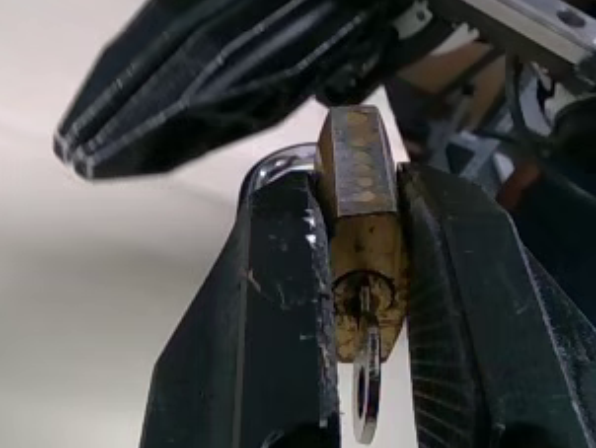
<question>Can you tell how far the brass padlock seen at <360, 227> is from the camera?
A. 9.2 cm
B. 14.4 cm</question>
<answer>A. 9.2 cm</answer>
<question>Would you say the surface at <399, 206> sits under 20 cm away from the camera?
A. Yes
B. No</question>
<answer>A. Yes</answer>
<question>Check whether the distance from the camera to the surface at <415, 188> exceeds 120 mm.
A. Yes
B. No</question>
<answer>B. No</answer>
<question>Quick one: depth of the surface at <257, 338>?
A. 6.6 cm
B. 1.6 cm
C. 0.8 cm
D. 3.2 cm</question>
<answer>A. 6.6 cm</answer>
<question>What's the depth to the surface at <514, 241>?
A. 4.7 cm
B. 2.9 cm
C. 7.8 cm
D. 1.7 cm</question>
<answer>C. 7.8 cm</answer>
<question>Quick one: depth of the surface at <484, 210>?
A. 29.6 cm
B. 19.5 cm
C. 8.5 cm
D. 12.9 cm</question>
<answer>C. 8.5 cm</answer>
